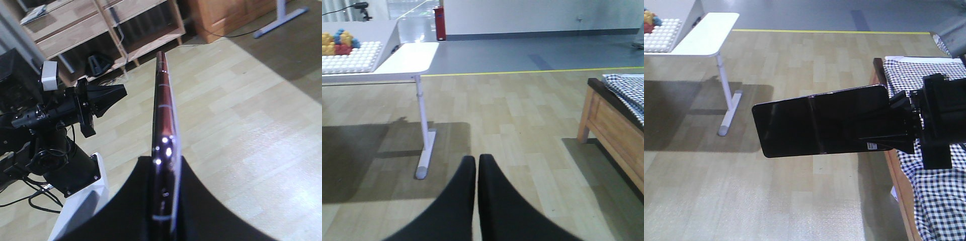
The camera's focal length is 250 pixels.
From where the camera sits, does the spot at pixel (x=263, y=155) lie nearer than the phone at (x=164, y=110)? Reply YES or NO.
Answer:
NO
Between the brown wooden cabinet at (x=226, y=15) and the spot at pixel (x=314, y=176), which is at greater depth?
Answer:
The brown wooden cabinet at (x=226, y=15)
Distance of the spot at pixel (x=28, y=228) from camera < 3.7 m? Reply YES or NO.
Answer:
YES
What depth would a depth sensor at the camera report for the light wooden shelf at (x=100, y=30)? In m, please. Roughly is fine.
Answer:
2.1 m
Next, the distance between the phone at (x=164, y=110) and the light wooden shelf at (x=100, y=30). In m, please. Roughly is fine.
Answer:
2.1 m
Looking at this photo, is the spot at pixel (x=72, y=217) farther from the camera than the spot at pixel (x=19, y=92)? Reply YES or NO.
Answer:
NO
distance from camera to the spot at pixel (x=259, y=124)? In m, please. Roughly is fine.
Answer:
1.4 m
depth of the spot at pixel (x=238, y=77)
In m, please. Roughly is fine.
Answer:
1.8 m
